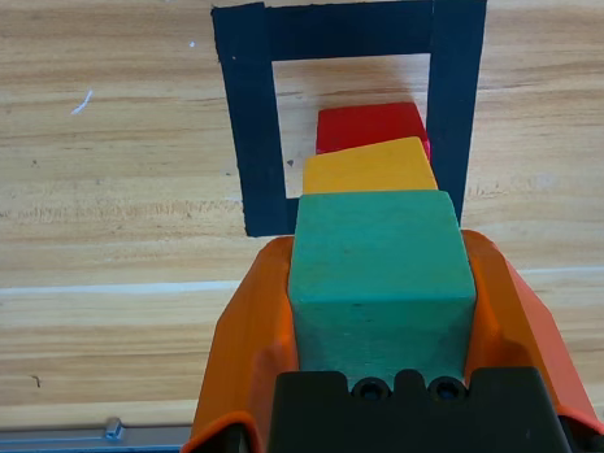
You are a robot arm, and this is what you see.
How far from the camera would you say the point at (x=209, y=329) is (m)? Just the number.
0.283
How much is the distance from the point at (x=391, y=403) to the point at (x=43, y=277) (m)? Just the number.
0.243
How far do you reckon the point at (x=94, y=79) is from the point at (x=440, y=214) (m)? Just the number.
0.156
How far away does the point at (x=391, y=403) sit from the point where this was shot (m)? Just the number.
0.072
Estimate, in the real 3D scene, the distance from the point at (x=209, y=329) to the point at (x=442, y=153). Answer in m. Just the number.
0.155
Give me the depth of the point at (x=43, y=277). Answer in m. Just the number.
0.268
